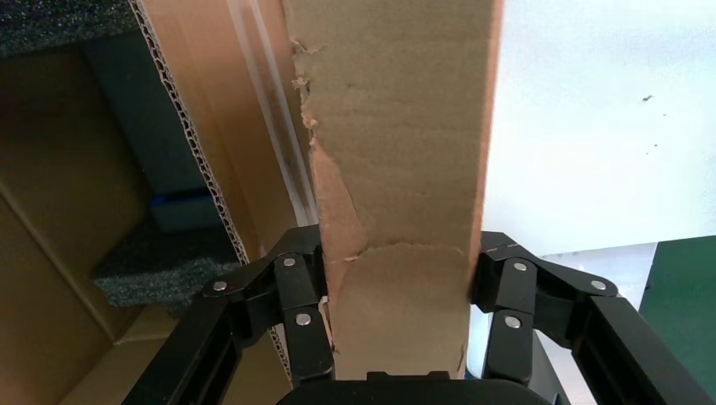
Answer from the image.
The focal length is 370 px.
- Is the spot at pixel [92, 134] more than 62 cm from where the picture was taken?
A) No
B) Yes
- A)
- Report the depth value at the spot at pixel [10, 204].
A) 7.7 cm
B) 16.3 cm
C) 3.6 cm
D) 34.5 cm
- D)
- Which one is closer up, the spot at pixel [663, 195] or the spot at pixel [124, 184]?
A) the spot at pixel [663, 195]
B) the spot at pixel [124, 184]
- A)
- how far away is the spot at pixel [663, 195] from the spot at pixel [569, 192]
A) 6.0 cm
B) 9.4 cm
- B)
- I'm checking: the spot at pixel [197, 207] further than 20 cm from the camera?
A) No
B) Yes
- B)
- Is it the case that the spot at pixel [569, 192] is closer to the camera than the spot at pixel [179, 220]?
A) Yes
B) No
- A)
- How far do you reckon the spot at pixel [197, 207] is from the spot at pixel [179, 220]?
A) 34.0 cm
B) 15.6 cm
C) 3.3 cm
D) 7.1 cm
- C)
